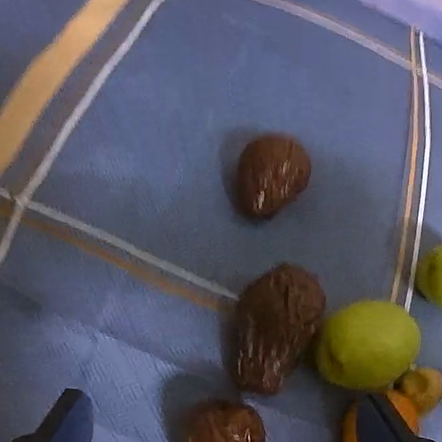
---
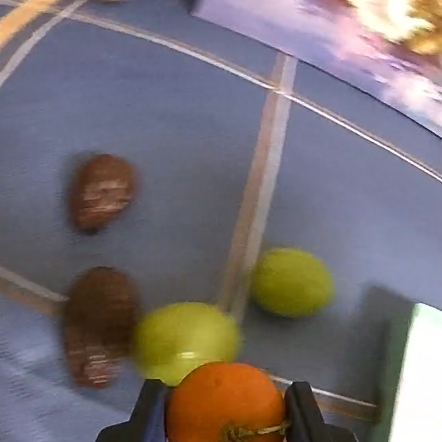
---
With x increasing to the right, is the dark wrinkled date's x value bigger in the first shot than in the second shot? yes
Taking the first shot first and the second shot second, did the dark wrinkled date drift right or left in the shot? left
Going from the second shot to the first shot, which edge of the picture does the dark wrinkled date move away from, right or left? left
